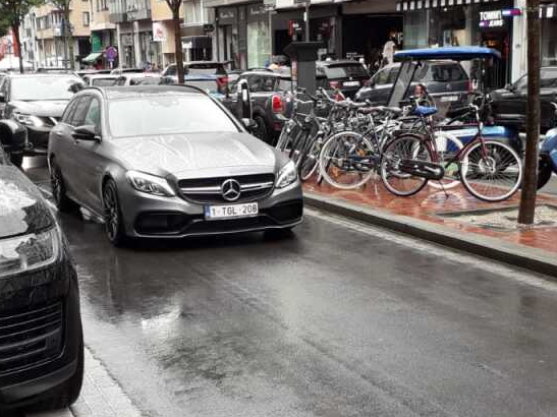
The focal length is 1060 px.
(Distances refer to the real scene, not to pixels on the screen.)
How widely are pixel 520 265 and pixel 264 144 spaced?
10.2 feet

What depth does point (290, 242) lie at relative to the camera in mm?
10478

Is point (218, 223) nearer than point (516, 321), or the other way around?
point (516, 321)

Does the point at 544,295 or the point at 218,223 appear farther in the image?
the point at 218,223

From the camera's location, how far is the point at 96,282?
8779 millimetres

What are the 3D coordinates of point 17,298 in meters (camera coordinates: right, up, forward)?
(-1.12, -0.39, 4.56)

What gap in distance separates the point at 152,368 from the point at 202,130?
527cm

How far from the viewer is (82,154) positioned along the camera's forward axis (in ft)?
38.0

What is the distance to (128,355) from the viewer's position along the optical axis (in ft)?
21.1

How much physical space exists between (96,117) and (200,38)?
2286 inches

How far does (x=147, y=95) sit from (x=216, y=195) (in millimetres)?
2217

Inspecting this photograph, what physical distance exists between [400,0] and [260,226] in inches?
1377

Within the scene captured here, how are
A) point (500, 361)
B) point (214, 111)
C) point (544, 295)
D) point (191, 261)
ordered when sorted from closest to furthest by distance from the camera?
point (500, 361)
point (544, 295)
point (191, 261)
point (214, 111)

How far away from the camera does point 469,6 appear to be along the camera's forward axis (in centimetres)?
3910

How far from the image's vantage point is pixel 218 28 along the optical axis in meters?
65.1

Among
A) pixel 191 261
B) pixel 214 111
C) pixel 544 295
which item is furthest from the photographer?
pixel 214 111

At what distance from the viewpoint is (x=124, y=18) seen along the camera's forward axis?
80805 mm

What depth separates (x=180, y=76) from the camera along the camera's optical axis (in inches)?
1032

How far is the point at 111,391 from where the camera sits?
5.71 metres

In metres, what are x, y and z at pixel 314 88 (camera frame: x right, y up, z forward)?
(0.72, 2.39, 21.59)

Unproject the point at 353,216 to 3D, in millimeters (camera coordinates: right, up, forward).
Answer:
(846, -90, 11973)

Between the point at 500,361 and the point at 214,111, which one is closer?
the point at 500,361

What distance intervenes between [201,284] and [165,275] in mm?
563
